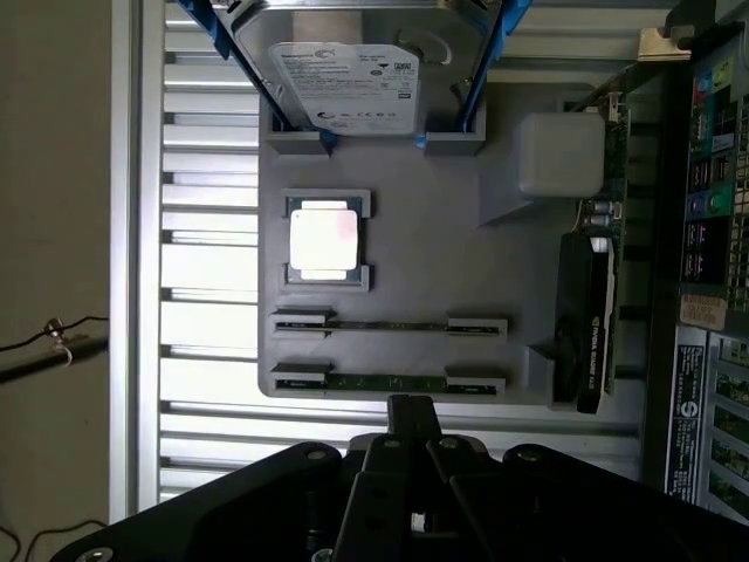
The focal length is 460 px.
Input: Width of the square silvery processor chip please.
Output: 4.2 centimeters
